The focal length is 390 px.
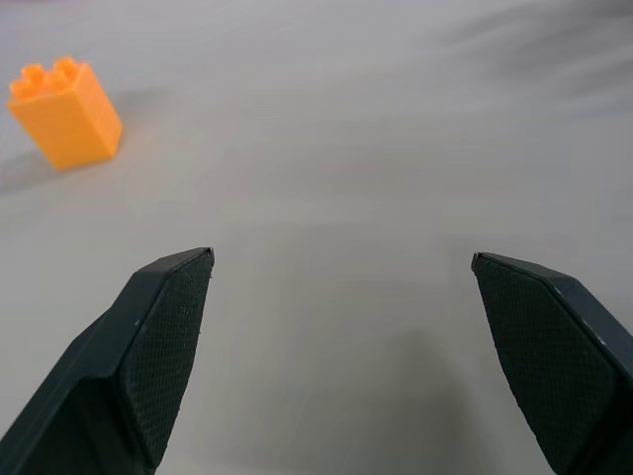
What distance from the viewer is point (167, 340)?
71 millimetres

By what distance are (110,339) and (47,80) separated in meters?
0.191

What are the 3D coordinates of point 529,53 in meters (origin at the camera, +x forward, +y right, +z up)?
(0.223, 0.123, 0.107)

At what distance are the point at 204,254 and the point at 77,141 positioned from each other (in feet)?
0.524

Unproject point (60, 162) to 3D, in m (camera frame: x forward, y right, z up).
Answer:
(0.215, -0.143, 0.042)

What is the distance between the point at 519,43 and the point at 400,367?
0.725 ft

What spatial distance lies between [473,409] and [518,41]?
0.757ft

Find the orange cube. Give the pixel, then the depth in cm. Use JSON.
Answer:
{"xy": [65, 111], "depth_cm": 19.4}

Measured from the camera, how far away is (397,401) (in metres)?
0.101

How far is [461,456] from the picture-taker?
85 mm

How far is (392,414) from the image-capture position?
99 mm

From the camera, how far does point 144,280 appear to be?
0.239 feet

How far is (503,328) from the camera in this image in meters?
0.086

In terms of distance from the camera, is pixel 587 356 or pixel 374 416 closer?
pixel 587 356

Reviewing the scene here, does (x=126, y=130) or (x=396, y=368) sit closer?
(x=396, y=368)

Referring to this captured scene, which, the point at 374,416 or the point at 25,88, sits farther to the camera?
the point at 25,88

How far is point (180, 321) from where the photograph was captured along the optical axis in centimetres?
7.7

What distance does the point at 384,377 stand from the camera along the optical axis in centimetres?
10.7
